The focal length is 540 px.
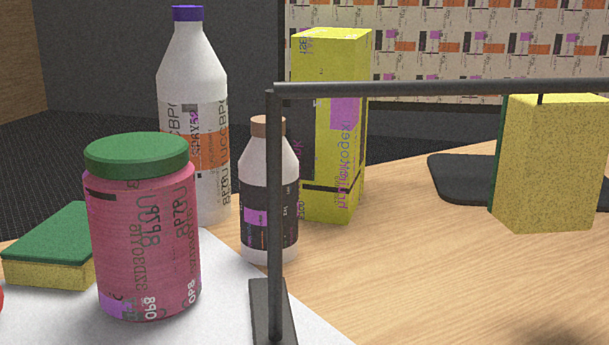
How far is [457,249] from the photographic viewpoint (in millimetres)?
514

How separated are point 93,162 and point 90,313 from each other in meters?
0.126

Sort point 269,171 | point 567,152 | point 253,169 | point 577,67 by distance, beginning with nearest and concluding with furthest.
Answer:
1. point 269,171
2. point 567,152
3. point 253,169
4. point 577,67

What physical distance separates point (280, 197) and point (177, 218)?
9.3 cm

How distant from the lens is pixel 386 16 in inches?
24.62

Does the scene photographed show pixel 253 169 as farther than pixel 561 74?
No

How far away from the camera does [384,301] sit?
1.407 feet

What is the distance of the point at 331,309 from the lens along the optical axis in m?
0.418

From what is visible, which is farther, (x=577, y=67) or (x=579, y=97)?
(x=577, y=67)

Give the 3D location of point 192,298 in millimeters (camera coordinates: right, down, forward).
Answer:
(-86, 96, 410)

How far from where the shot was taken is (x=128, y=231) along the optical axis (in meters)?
0.366

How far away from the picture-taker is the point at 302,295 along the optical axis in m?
0.435

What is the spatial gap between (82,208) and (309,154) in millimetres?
227

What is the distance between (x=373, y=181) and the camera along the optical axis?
0.682 meters

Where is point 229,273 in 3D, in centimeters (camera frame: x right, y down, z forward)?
(-6.5, 8.7, 46.6)

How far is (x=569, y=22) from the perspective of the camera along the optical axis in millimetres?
609

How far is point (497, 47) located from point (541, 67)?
58mm

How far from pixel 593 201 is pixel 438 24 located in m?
0.325

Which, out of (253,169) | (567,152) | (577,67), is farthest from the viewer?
(577,67)

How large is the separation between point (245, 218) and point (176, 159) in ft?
0.390

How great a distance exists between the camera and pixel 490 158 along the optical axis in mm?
743

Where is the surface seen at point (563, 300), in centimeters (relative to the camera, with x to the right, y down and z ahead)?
(20.9, 10.3, 43.3)

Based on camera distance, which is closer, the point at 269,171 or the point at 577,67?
the point at 269,171
